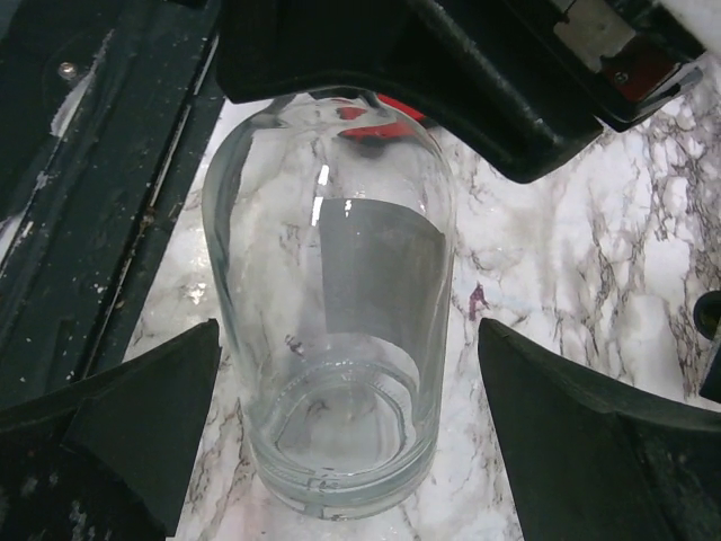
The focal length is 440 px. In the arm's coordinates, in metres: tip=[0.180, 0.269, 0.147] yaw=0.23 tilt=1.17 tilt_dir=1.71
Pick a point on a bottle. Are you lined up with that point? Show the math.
Bottle: pixel (329, 202)
Going straight down, the gripper lands at: (311, 366)
Gap right in the image: about -0.010 m (as if seen from straight overhead; perspective puts the point's pixel right of the landing spot)
Gap up in the image: about 0.031 m
Image right, in the arm's axes = (cos(yaw), sin(yaw)) = (cos(0.23), sin(0.23)) = (0.974, 0.228)
Image up, in the arm's axes = (-sin(yaw), cos(yaw)) = (-0.228, 0.974)
Move = gap right * image right + gap up * image up = -0.010 * (0.974, 0.228) + 0.031 * (-0.228, 0.974) = (-0.017, 0.028) m
Target = tip + move = (0.180, 0.269) + (-0.017, 0.028) = (0.163, 0.297) m
Distance to move = sqrt((-0.017)^2 + 0.028^2) = 0.033 m
Lined up (within 0.02 m)? 0.033 >= 0.02, so no
